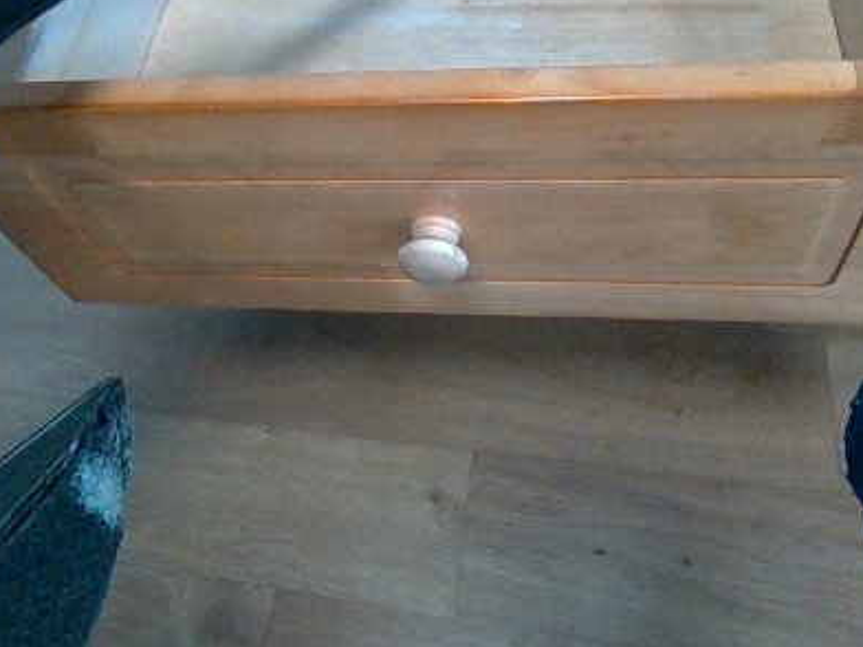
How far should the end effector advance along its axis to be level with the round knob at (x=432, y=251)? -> roughly 17.4 cm
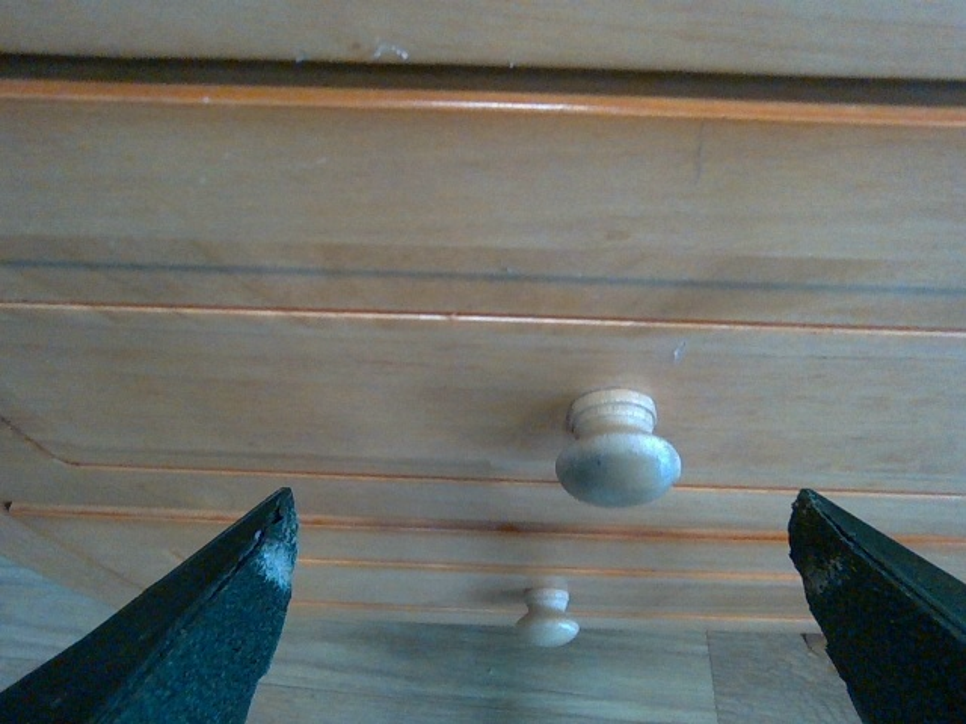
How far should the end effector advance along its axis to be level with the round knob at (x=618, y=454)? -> roughly 1.3 cm
